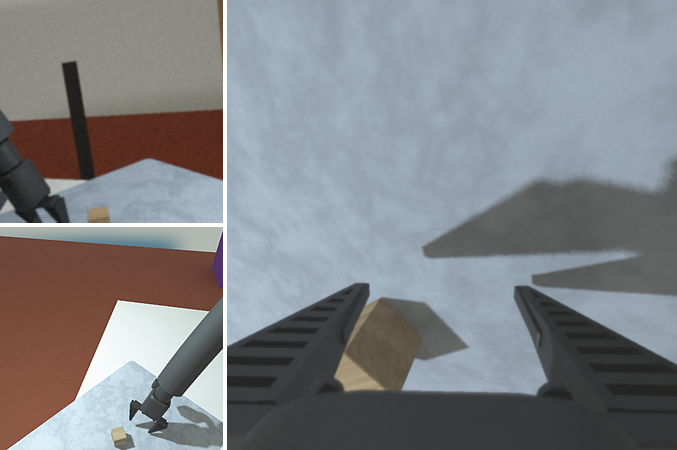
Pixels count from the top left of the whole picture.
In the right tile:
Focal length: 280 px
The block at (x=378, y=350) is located 0.050 m from the end effector's fingertips.
